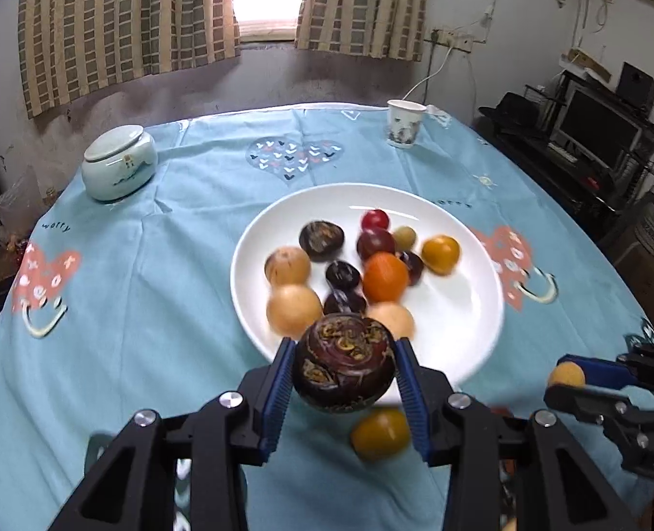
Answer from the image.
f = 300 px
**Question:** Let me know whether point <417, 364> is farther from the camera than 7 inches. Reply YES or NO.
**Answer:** NO

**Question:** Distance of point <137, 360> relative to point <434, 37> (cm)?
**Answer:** 135 centimetres

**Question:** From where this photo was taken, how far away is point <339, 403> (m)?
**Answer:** That's 0.10 metres.

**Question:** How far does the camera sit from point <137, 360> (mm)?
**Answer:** That's 213 millimetres.

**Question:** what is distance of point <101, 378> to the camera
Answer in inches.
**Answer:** Around 8 inches.

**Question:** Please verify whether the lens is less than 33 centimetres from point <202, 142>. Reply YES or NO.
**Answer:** NO

